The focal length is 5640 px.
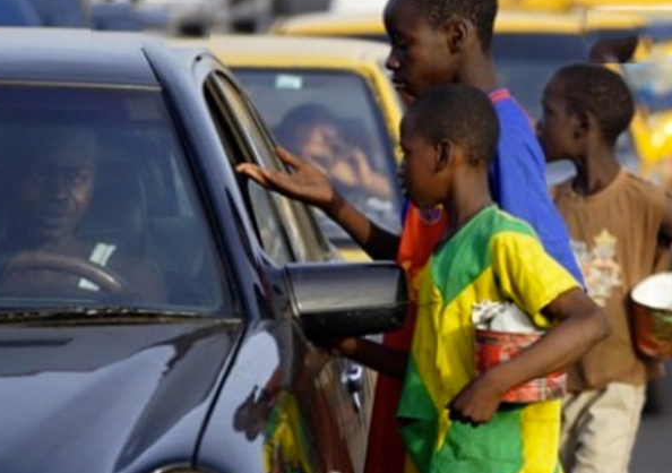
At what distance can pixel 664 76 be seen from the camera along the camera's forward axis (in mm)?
30906

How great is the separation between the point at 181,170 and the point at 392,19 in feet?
2.62

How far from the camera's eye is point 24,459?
863 cm

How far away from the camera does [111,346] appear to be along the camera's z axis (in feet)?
32.3

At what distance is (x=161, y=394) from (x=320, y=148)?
10947mm

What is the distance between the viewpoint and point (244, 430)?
8.90 metres

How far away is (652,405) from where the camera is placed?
2576 cm

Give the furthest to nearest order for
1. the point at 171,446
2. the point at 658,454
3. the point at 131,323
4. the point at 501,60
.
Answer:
the point at 501,60 → the point at 658,454 → the point at 131,323 → the point at 171,446

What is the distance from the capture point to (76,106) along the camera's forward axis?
11344mm

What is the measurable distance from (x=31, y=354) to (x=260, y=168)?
184cm

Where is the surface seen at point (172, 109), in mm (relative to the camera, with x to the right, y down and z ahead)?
(-327, -255, 11289)

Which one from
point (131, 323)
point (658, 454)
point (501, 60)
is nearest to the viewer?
point (131, 323)

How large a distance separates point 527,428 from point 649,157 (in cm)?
1573

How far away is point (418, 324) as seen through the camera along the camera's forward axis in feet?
36.5

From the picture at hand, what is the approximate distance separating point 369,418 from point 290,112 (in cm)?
791

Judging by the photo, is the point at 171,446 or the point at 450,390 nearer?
the point at 171,446

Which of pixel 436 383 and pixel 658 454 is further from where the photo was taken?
pixel 658 454

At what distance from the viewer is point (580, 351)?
1077 cm

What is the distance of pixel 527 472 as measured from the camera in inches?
431

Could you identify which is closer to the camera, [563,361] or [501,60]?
[563,361]

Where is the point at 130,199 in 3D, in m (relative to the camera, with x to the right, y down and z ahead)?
(-0.40, -0.07, 11.09)

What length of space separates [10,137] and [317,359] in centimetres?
89

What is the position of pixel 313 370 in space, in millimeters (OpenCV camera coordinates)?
(-41, 251, 10570)
